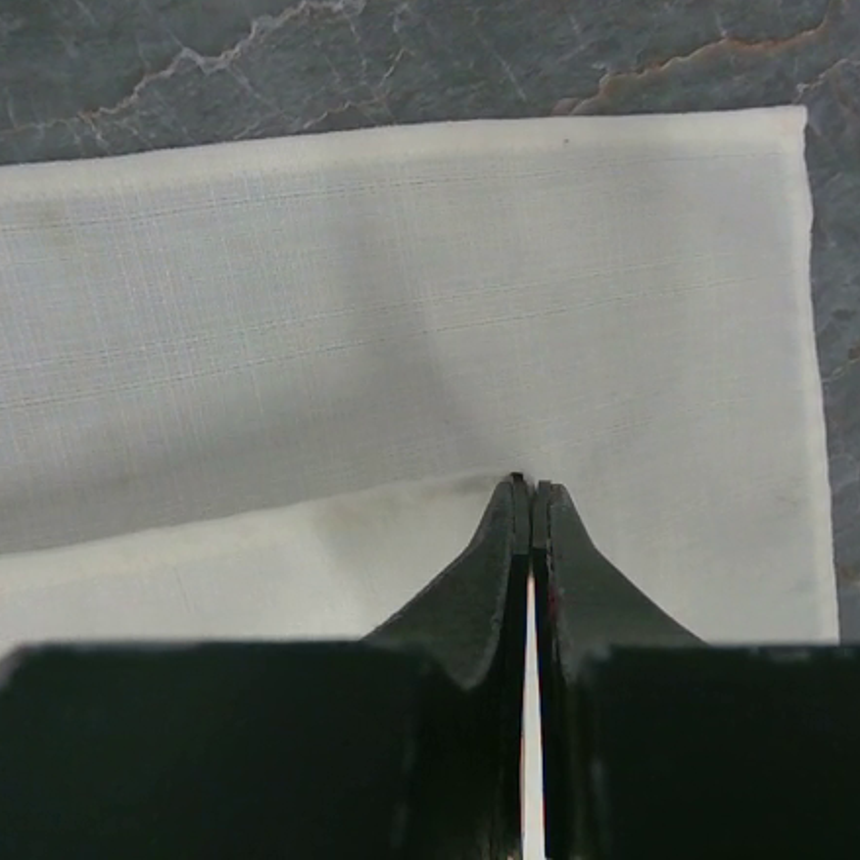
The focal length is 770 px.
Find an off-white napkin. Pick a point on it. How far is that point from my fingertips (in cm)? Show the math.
Where the fingertips would meet: pixel (533, 498), depth ≈ 14.9 cm
Off-white napkin: pixel (214, 332), depth ≈ 18.0 cm
Forward = object depth - fingertip depth = 18.0 - 14.9 = 3.1 cm
Right of the fingertips ≈ -7.5 cm
Down from the fingertips ≈ -3.5 cm
Straight-line distance = √(forward² + right² + down²) = √(3.1² + (-7.5)² + (-3.5)²) = 8.8 cm
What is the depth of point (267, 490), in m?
0.188
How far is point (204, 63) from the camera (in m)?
0.173
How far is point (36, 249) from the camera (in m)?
0.164
